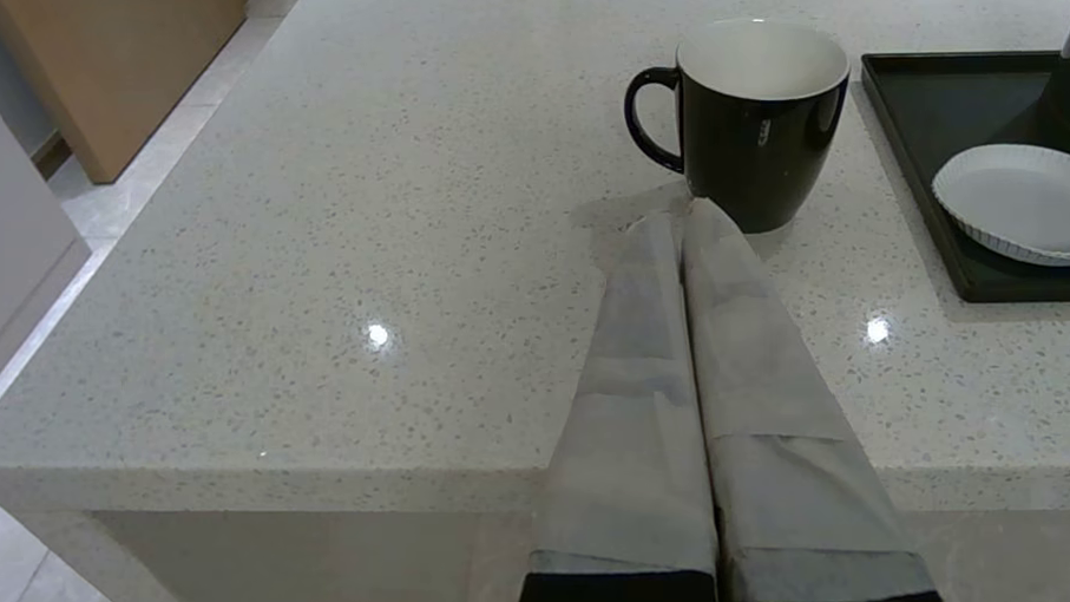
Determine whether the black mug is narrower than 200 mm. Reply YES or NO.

YES

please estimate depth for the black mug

approximately 451 mm

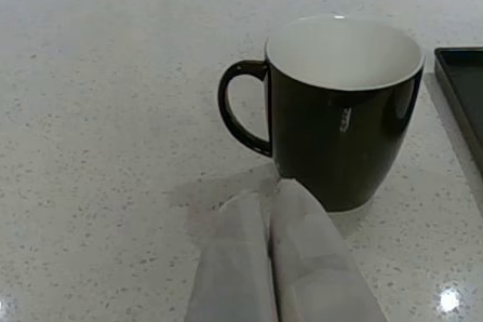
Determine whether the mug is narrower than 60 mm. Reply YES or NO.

NO

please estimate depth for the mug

approximately 453 mm

